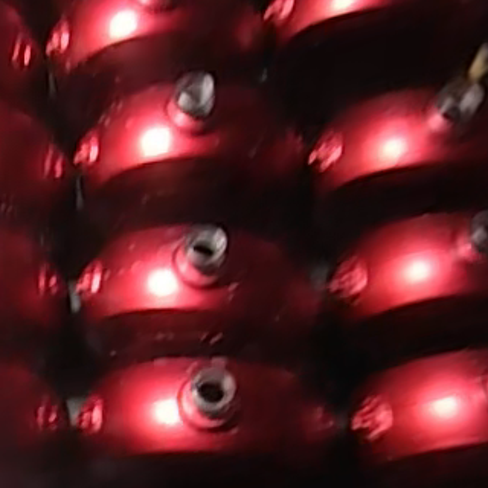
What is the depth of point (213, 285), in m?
0.48
